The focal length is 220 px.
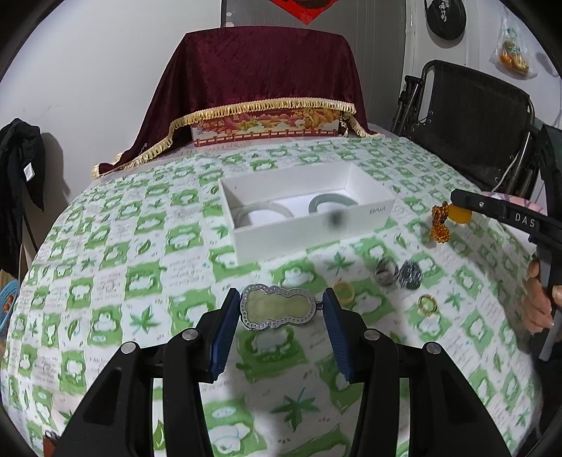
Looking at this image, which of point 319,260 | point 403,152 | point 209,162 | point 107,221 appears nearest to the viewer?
point 319,260

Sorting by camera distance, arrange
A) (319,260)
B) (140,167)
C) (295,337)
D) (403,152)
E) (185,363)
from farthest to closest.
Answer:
(403,152), (140,167), (319,260), (295,337), (185,363)

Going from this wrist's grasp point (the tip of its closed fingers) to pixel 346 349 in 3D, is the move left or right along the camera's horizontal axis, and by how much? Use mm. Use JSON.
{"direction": "right", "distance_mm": 25}

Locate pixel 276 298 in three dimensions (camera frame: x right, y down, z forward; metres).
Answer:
(-0.003, 0.034, 0.121)

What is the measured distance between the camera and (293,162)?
37.4cm

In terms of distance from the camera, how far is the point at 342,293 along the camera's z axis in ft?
0.593

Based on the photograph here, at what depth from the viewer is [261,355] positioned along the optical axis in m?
0.139

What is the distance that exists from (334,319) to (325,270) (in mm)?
107

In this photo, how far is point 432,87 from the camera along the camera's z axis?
1.822 ft

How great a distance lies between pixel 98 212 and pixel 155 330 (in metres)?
0.264

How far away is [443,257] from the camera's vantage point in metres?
0.214

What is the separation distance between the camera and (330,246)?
0.741 feet

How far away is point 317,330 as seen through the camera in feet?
0.509

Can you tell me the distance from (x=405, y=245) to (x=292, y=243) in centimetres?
13.9

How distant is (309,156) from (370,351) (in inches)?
15.42

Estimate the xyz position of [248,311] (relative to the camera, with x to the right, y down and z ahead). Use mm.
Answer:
(-19, 41, 116)

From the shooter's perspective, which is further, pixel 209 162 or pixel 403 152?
pixel 403 152

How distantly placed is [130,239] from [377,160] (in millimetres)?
472

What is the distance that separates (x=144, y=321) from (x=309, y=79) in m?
0.580

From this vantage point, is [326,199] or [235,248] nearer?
[235,248]

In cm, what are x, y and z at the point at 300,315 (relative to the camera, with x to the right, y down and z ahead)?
(1.1, 4.3, 11.7)

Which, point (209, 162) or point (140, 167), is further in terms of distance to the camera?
point (140, 167)

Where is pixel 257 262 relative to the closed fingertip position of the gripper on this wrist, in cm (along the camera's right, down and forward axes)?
(-2.2, -1.3, 7.6)

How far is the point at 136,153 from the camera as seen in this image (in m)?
0.414

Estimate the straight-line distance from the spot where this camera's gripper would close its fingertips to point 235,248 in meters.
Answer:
0.073

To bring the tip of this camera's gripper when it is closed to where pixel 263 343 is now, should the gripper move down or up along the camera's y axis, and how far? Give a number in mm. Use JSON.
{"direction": "down", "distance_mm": 42}

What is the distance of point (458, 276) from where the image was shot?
0.191 metres
